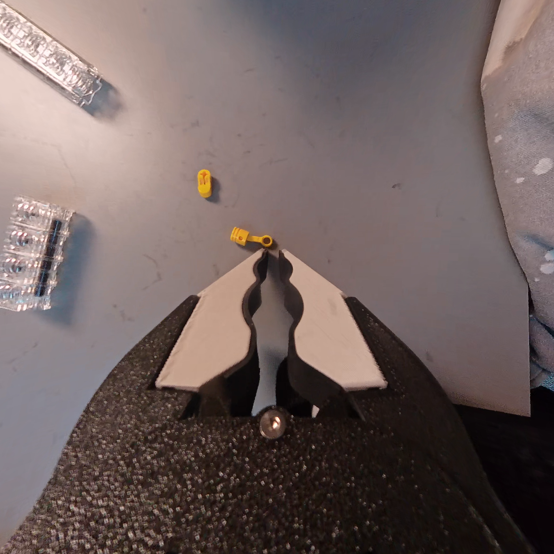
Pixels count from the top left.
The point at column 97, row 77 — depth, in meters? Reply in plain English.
The range from the camera to the point at column 97, row 77 is 0.142 meters.
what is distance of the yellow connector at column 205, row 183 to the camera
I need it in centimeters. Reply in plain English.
In this image, the depth of the yellow connector at column 205, row 183 is roughly 15.0 centimeters.
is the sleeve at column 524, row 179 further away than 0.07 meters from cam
yep
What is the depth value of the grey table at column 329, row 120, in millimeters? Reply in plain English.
The estimated depth of the grey table at column 329, row 120 from the camera is 154 millimeters.
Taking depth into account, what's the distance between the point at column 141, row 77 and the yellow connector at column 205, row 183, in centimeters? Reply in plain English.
The direct distance between the point at column 141, row 77 and the yellow connector at column 205, row 183 works out to 7.8 centimeters.
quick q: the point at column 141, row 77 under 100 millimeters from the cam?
nope
